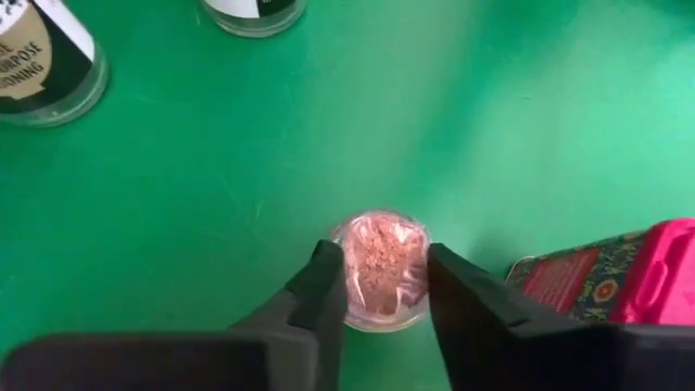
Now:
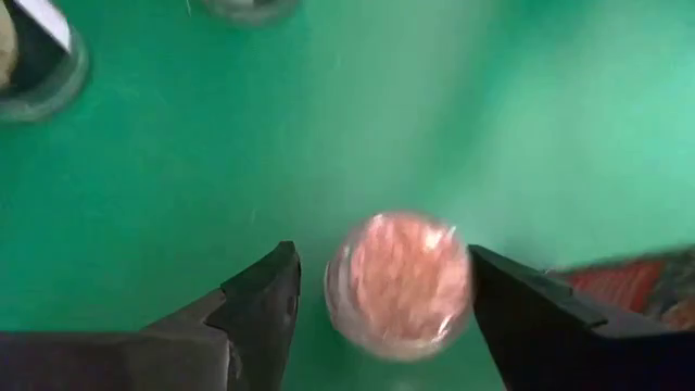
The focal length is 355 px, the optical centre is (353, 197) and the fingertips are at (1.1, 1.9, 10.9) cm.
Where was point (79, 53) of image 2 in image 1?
[101, 65]
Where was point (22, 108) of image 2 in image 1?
[49, 114]
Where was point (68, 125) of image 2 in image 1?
[89, 130]
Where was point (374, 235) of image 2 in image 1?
[357, 230]
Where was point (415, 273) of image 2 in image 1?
[390, 262]
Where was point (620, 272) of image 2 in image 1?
[568, 258]
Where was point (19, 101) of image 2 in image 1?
[47, 109]
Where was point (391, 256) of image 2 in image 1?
[371, 248]
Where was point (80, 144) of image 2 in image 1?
[101, 147]
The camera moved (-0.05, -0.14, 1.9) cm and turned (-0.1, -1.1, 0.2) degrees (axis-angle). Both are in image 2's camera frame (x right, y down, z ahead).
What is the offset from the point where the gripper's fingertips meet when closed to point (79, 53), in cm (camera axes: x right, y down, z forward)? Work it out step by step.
Match in image 1: (101, 65)
Lens distortion: small
With the camera's turn undone = (101, 65) rotated by (0.1, 1.1, -0.2) degrees = (111, 67)
Disparity in x = 111 − 79 = 32 px
Pixels from centre = 111 − 353 = -242 px
Depth = (focal length × move right − pixels from centre × move ahead) / disparity = (355 × (-0.05) − (-242) × 1.9) / 32 = (-17.75 − (-459.8)) / 32 = 442.05 / 32 = 13.8 cm
Right of the camera ≈ -10.8 cm
Down from the camera ≈ -5.7 cm
From the fingertips = (right, down, depth) − fingertips = (-10.8, -5.7, 13.8) − (1.1, 1.9, 10.9) = (-11.9, -7.6, 2.9) cm
If I closed now, would that point be between the fingertips? no
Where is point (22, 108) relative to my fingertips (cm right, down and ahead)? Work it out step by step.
Match in image 1: (49, 114)
Lens distortion: small
With the camera's turn undone = (49, 114) rotated by (0.1, 1.1, -0.2) degrees = (60, 116)
Disparity in x = 60 − 22 = 38 px
Pixels from centre = 60 − 353 = -293 px
Depth = (focal length × move right − pixels from centre × move ahead) / disparity = (355 × (-0.05) − (-293) × 1.9) / 38 = (-17.75 − (-556.7)) / 38 = 538.95 / 38 = 14.2 cm
Right of the camera ≈ -13.5 cm
Down from the camera ≈ -3.6 cm
From the fingertips = (right, down, depth) − fingertips = (-13.5, -3.6, 14.2) − (1.1, 1.9, 10.9) = (-14.6, -5.5, 3.3) cm
If I closed now, would that point be between the fingertips? no
